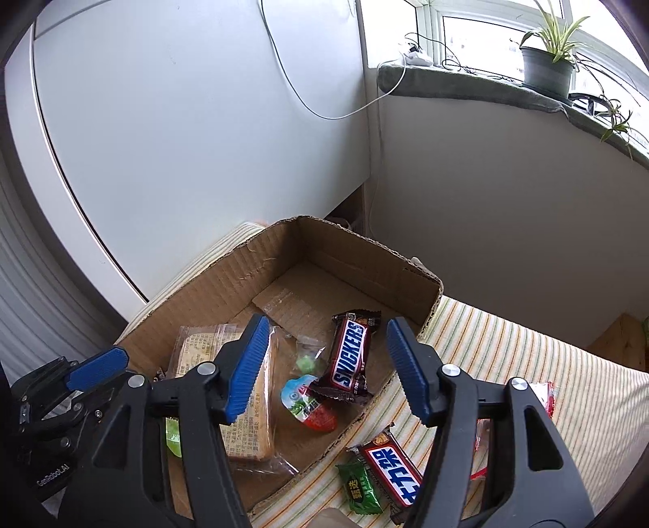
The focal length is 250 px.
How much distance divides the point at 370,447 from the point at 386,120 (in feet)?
2.11

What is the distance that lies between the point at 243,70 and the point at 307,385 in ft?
1.27

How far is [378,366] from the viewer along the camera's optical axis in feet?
0.61

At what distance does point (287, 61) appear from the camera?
316 mm

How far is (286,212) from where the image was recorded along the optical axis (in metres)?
0.46

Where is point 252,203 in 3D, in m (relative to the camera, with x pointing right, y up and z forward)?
(-0.119, 0.086, 0.386)

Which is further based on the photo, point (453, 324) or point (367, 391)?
point (453, 324)

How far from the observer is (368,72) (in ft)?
1.58

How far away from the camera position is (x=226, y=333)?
178mm

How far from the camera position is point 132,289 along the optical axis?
0.814 feet

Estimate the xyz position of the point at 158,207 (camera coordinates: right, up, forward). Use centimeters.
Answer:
(-20.8, 6.0, 25.5)

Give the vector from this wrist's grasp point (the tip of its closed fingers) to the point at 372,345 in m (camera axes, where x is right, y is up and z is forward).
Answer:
(0.038, -0.039, 0.071)

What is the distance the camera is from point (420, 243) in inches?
28.48

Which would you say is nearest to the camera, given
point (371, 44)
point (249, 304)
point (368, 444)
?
point (368, 444)

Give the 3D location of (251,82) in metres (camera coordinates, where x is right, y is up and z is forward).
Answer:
(-0.108, 0.253, 0.289)

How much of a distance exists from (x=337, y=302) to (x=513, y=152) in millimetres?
505

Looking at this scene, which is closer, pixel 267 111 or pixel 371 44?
pixel 267 111

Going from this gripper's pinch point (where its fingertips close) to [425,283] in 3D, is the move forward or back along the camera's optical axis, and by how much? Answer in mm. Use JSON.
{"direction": "forward", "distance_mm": 45}

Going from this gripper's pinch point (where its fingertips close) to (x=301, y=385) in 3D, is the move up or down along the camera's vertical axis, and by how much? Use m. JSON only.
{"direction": "down", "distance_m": 0.057}

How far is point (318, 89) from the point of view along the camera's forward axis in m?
0.40

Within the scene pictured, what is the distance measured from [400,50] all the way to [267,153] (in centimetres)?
61.5

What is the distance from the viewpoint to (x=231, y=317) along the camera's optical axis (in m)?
0.24

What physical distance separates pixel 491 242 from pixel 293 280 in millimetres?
564

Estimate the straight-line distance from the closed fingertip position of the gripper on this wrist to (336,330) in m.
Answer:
0.07

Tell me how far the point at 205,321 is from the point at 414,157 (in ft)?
1.91

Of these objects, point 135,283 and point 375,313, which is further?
point 135,283

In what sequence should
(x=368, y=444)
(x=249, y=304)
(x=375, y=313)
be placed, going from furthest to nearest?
1. (x=249, y=304)
2. (x=375, y=313)
3. (x=368, y=444)
